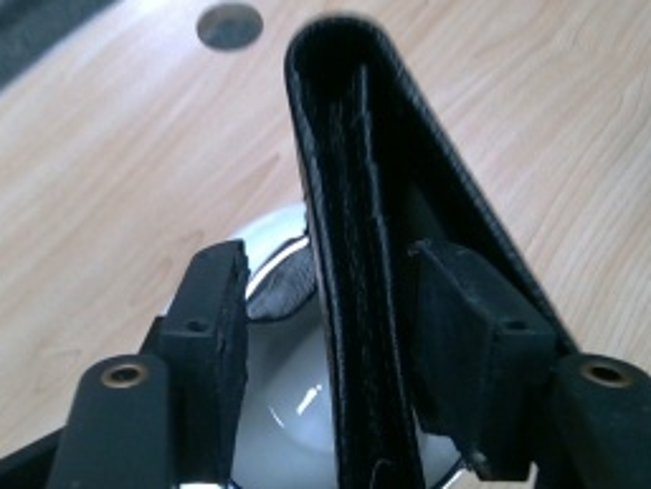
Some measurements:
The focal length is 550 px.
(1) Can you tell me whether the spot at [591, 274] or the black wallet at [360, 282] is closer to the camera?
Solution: black wallet at [360, 282]
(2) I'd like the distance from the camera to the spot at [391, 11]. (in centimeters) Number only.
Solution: 40.5
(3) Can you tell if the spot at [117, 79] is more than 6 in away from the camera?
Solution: Yes
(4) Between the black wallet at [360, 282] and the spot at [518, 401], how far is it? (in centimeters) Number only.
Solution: 3.2
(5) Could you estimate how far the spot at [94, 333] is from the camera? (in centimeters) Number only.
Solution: 29.8
